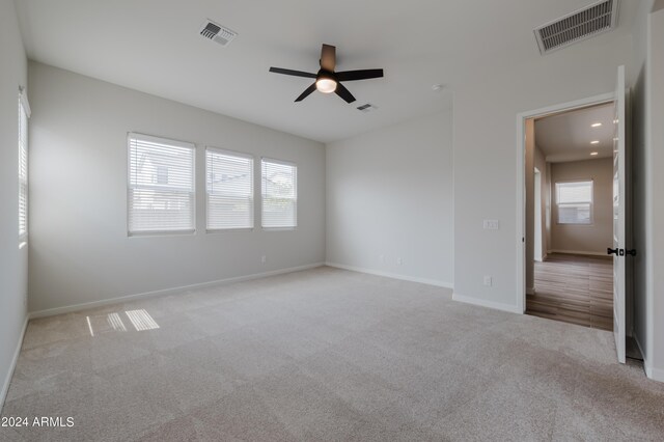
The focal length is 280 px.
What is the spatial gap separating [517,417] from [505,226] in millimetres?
2496

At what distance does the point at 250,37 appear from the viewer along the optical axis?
9.59 ft

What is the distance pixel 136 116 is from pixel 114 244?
6.06ft

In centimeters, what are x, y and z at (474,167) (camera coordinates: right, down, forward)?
(198, -74, 394)

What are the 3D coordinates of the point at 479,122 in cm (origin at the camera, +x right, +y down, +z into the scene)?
(202, -134, 388)

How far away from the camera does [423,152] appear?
5207 mm

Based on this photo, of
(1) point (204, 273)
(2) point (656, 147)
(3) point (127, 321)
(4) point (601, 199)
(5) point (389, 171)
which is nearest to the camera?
(2) point (656, 147)

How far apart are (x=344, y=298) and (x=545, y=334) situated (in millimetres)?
2402

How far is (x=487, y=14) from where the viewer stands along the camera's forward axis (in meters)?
2.57

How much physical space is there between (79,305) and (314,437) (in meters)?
3.79

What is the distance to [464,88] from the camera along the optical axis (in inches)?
157

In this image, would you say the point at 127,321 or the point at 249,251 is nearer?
the point at 127,321

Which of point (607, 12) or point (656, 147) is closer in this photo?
point (656, 147)

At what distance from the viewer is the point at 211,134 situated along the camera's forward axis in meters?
4.93

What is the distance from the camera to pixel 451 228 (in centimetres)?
486

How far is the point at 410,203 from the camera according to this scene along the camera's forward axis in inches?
214

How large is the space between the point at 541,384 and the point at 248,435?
2.05 meters

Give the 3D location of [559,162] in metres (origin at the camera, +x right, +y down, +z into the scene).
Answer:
(7.50, -1.93, 9.34)

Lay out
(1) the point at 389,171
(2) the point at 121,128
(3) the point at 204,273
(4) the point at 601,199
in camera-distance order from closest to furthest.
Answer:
(2) the point at 121,128
(3) the point at 204,273
(1) the point at 389,171
(4) the point at 601,199

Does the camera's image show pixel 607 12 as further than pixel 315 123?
No

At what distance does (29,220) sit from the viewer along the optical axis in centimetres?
333

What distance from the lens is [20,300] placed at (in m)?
2.80

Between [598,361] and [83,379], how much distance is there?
4131 mm
